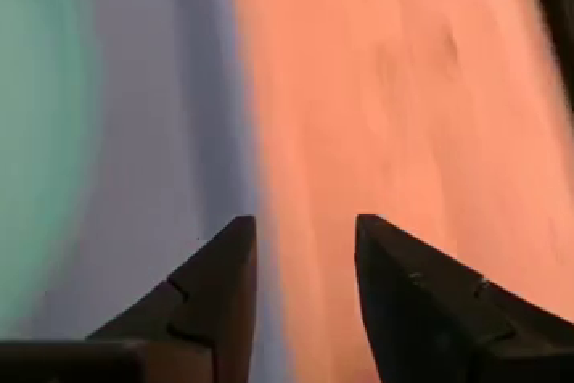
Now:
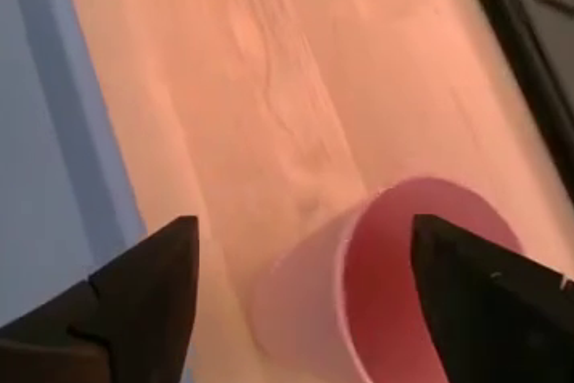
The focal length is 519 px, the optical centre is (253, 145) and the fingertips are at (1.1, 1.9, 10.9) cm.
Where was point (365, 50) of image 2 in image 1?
[475, 155]
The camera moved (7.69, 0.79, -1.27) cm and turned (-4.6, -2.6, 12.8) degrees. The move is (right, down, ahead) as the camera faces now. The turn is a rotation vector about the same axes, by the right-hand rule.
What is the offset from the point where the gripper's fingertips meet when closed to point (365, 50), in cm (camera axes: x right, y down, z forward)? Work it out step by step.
Match in image 1: (475, 155)
Lens distortion: small
With the camera's turn undone = (475, 155) rotated by (4.6, 2.6, -12.8) degrees = (496, 60)
Disparity in x = 496 - 365 = 131 px
Pixels from centre = 496 - 253 = 243 px
Depth = (focal length * move right - pixels from centre * move ahead) / disparity = (519 * 7.69 - 243 * (-1.27)) / 131 = (3991.11 - (-308.61)) / 131 = 4299.72 / 131 = 32.8 cm
Right of the camera = (x - centre x) * depth / focal length = (365 - 253) * 32.8 / 519 = 7.1 cm
Down from the camera = (y - centre y) * depth / focal length = (50 - 145) * 32.8 / 519 = -6.0 cm
Offset = (right, down, depth) - fingertips = (7.1, -6.0, 32.8) - (1.1, 1.9, 10.9) = (6.0, -7.9, 21.9) cm
Between the fingers? no
